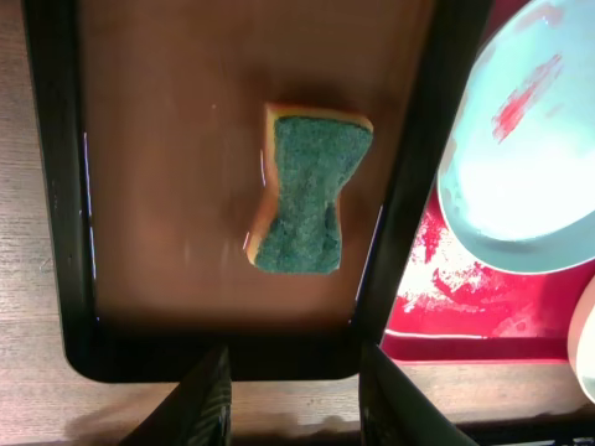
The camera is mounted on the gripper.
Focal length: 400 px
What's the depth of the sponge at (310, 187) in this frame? The depth is 214 millimeters.
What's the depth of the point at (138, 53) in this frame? The depth is 195 millimeters.
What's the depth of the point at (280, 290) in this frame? The depth is 271 millimeters.
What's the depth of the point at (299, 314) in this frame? The depth is 282 millimeters.
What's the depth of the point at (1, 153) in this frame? The depth is 208 millimeters.
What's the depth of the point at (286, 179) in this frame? The depth is 210 millimeters.
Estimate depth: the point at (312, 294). 276 millimeters.
